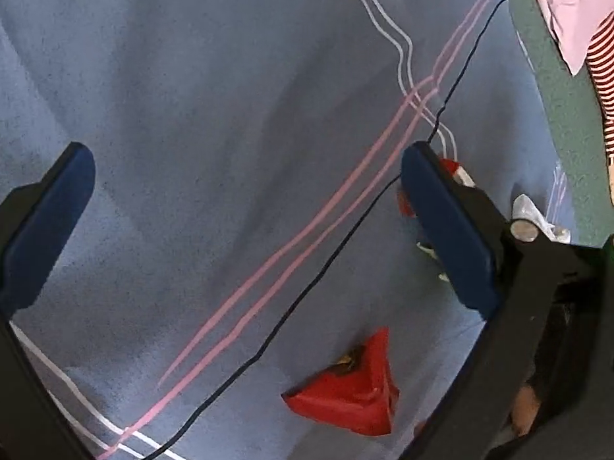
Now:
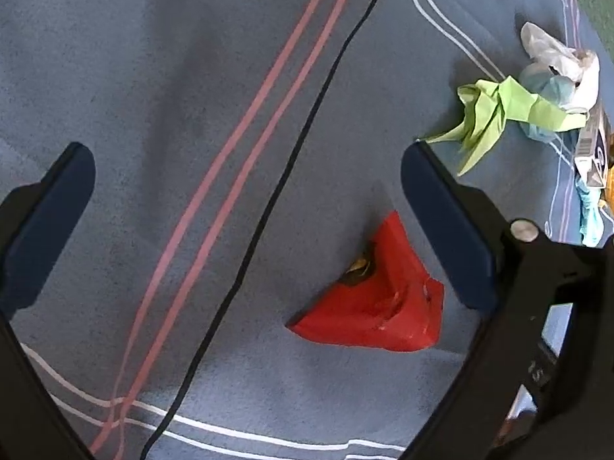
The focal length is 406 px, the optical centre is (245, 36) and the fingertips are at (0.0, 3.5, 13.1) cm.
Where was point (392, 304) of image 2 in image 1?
[369, 397]
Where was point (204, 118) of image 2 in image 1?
[277, 220]
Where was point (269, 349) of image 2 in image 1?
[260, 411]
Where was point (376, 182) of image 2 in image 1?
[376, 300]
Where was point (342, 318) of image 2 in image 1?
[325, 399]
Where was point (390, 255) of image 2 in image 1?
[375, 360]
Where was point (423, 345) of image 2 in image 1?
[381, 433]
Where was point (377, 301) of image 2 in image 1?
[356, 391]
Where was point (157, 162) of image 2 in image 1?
[235, 250]
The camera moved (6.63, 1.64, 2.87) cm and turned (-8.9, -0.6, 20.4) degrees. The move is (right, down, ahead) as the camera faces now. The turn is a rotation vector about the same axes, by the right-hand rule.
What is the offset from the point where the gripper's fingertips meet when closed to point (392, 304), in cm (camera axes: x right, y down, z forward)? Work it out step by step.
Match in image 1: (369, 397)
Lens distortion: too large to triangulate
Depth ≈ 15.1 cm
Right of the camera ≈ 6.9 cm
Down from the camera ≈ 12.6 cm
Offset = (right, down, depth) - fingertips = (6.9, 12.6, 15.1) - (0.0, 3.5, 13.1) = (6.9, 9.1, 2.0) cm
Would closing now pinch that exact spot? no
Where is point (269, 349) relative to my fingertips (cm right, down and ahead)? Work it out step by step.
Match in image 1: (260, 411)
Lens distortion: too large to triangulate
Depth ≈ 15.6 cm
Right of the camera ≈ 1.2 cm
Down from the camera ≈ 15.5 cm
Offset = (right, down, depth) - fingertips = (1.2, 15.5, 15.6) - (0.0, 3.5, 13.1) = (1.2, 12.0, 2.5) cm
Would closing now pinch that exact spot? no
